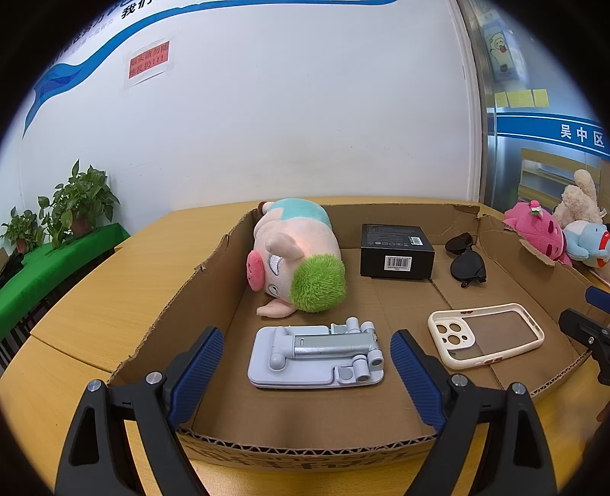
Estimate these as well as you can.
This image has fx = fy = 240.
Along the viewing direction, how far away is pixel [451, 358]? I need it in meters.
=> 0.167 meters
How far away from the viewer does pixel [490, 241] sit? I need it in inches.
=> 13.2 inches
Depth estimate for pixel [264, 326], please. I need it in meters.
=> 0.233 meters
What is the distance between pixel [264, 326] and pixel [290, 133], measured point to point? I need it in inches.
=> 29.0 inches
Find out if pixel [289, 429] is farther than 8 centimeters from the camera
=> yes
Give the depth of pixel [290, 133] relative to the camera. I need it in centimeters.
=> 74.5 centimeters
